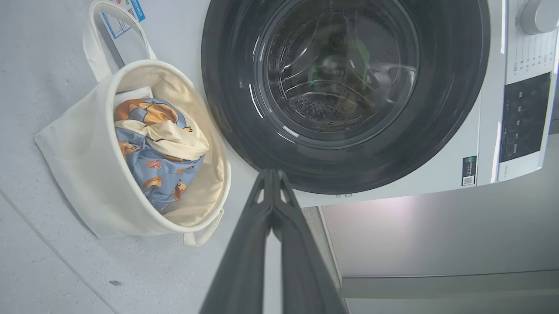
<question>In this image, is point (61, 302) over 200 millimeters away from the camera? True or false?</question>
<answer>true</answer>
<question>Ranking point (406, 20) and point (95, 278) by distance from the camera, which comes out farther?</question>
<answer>point (95, 278)</answer>
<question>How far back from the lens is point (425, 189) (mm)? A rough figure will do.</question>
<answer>457 millimeters</answer>
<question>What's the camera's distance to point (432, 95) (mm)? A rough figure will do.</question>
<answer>360 millimeters</answer>
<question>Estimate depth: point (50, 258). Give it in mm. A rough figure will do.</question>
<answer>342 millimeters</answer>
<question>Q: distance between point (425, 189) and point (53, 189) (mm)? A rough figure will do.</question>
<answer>704 millimeters</answer>
